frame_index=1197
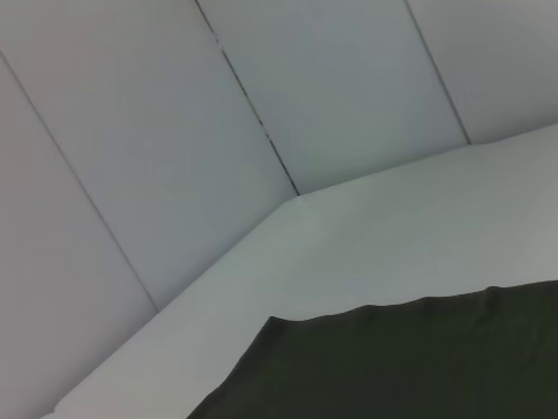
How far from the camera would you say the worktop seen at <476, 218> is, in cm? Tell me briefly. I'd say 78.9 cm.
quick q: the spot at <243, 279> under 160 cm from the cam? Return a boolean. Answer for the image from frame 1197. True
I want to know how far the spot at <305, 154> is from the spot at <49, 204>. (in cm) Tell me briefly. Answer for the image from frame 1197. ~46.4 cm
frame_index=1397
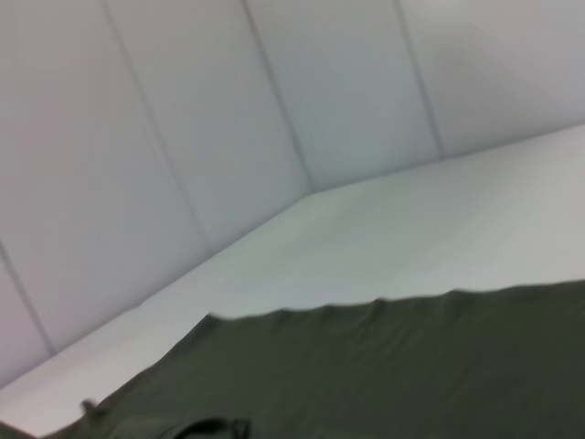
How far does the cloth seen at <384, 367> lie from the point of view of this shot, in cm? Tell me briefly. Approximately 46.8 cm.
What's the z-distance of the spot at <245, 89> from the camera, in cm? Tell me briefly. About 134.8 cm from the camera.
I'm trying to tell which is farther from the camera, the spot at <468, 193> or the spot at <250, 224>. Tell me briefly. That's the spot at <250, 224>.
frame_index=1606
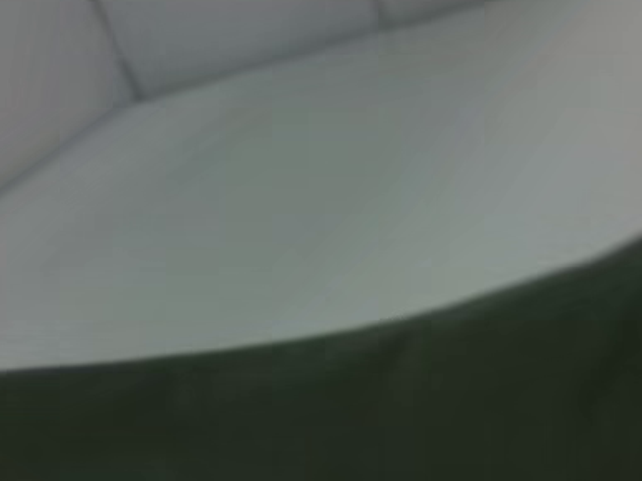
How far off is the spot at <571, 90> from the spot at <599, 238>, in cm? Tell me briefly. Just about 23.9 cm.
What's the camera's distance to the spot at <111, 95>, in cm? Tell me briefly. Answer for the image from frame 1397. About 108.9 cm from the camera.
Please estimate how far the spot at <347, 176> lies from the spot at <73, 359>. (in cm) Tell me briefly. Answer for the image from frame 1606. Around 23.9 cm, point to point.
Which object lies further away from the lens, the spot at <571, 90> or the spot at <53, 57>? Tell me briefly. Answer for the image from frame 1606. It would be the spot at <53, 57>.
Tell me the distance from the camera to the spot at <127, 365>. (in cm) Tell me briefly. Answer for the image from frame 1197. The spot at <127, 365> sits about 94.4 cm away.
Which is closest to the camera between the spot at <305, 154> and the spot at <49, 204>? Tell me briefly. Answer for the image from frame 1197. Going with the spot at <49, 204>.
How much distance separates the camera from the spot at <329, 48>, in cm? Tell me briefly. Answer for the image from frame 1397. The depth is 127.0 cm.
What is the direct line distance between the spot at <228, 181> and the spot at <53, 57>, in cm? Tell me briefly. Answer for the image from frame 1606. 50.0 cm or so.
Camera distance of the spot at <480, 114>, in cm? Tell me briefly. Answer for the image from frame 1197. That's 101.5 cm.
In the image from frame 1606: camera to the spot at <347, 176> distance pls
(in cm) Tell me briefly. Approximately 72.8 cm.
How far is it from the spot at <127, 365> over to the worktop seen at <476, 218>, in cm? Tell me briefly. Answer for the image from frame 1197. Around 49.1 cm, point to point.
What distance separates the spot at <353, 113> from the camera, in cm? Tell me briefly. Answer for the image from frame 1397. It's roughly 129.7 cm from the lens.
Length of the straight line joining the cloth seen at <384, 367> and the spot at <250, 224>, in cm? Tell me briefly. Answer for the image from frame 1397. roughly 87.9 cm
